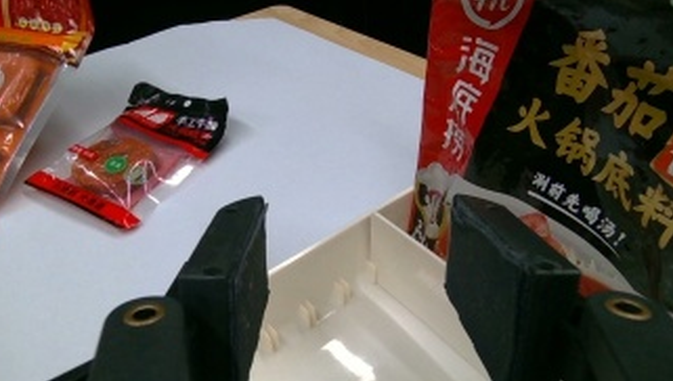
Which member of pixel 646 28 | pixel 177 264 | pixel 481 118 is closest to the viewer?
pixel 646 28

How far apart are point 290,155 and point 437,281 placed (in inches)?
7.72

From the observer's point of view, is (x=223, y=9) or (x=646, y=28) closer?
(x=646, y=28)

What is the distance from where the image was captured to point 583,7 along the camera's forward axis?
0.15 m

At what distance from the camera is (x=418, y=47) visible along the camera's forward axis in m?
1.80

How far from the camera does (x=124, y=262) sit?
0.976ft

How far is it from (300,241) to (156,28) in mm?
1214

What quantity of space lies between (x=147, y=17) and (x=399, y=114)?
1.10 metres

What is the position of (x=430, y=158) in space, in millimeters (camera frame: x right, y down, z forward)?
(50, -17, 244)

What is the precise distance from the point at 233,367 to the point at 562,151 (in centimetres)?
15.2

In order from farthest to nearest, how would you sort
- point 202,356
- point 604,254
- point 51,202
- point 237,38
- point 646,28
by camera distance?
point 237,38, point 51,202, point 604,254, point 646,28, point 202,356

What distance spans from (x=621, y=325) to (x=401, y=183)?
0.30m

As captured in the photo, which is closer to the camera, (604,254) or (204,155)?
(604,254)

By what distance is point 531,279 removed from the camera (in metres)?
0.07

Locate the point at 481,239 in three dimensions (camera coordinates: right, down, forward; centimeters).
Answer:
(2.7, 0.9, 8.6)

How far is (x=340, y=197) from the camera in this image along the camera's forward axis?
13.69 inches

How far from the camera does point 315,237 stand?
12.44 inches

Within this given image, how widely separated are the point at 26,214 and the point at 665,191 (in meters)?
0.38

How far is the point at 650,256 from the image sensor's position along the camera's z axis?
0.486 feet

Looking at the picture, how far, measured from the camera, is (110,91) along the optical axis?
47.5 centimetres

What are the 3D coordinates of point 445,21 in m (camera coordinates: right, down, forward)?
(0.048, -0.075, 0.206)

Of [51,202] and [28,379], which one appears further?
[51,202]

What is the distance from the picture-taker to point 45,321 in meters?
0.26
